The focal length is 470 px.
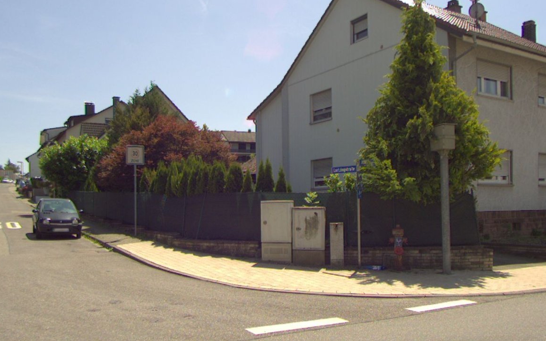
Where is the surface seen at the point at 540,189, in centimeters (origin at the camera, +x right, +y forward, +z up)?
(1080, 1988, -78)

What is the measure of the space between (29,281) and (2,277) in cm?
77

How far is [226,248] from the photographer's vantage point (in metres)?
12.0

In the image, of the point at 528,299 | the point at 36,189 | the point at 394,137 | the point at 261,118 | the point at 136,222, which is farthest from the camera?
the point at 36,189

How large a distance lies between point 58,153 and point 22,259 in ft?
69.1

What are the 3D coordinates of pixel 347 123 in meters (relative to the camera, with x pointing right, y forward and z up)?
(3.08, 20.05, 1.86)

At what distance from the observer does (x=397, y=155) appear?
11.6 m

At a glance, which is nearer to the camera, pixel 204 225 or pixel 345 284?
pixel 345 284

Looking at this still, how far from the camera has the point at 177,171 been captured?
14.6m

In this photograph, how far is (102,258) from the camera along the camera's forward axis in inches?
446

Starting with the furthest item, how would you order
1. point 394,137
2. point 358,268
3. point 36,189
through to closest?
point 36,189, point 394,137, point 358,268

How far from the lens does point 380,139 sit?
1144 cm

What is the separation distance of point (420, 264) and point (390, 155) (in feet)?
8.79

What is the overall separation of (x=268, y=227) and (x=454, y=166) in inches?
200

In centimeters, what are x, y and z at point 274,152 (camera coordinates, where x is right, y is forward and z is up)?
(5, 2456, 88)

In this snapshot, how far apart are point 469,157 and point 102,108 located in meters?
48.2

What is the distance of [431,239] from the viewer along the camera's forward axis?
11442 millimetres

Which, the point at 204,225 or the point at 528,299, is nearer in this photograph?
the point at 528,299

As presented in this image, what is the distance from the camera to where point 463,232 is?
1166 cm

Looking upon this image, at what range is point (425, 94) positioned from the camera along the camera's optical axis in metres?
12.0

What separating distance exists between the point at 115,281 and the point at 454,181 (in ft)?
26.6

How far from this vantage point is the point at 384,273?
32.6ft

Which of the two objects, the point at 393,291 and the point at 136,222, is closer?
the point at 393,291
